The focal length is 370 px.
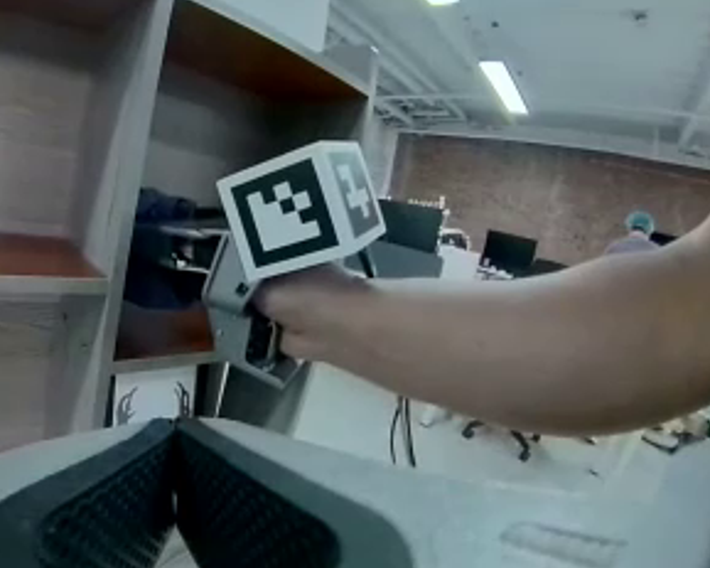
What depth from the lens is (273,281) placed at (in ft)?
0.751

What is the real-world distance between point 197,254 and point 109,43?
0.199m

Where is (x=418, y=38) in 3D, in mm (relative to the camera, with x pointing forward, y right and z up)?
(3250, 755, 2207)

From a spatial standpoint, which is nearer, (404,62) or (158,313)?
(158,313)

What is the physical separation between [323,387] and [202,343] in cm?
239.2

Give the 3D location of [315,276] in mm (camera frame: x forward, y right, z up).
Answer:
(238, -24, 4)

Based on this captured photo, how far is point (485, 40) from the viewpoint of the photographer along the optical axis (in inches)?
126.52

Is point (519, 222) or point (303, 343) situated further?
point (519, 222)

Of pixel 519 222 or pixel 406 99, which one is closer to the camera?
pixel 406 99

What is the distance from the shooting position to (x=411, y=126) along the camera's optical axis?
5392 mm

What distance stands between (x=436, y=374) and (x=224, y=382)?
0.358 meters

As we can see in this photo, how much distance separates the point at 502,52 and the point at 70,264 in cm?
417.7

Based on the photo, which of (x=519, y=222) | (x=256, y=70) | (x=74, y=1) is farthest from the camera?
(x=519, y=222)

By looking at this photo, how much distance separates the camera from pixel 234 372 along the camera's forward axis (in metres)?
0.505

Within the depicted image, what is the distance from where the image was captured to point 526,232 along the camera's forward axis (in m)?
5.137

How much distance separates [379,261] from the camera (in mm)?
2686

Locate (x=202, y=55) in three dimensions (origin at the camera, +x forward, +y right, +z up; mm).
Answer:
(293, -128, 219)

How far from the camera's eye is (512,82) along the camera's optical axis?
10.561 feet

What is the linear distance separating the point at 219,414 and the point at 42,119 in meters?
0.463

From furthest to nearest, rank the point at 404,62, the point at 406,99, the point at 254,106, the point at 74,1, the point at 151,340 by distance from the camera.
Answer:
the point at 406,99 → the point at 404,62 → the point at 254,106 → the point at 151,340 → the point at 74,1

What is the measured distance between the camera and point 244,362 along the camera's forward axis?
0.867ft

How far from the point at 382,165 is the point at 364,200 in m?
5.444

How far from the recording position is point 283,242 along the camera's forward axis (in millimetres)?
210
